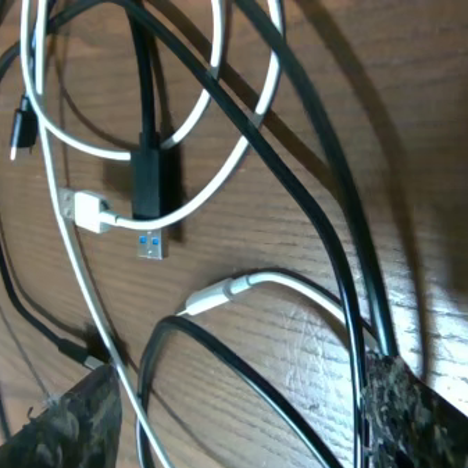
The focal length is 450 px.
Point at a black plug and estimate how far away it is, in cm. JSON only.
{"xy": [24, 129], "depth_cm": 21.2}
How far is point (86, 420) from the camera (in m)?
0.077
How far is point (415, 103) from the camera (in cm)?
10.8
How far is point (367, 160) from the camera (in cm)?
11.8
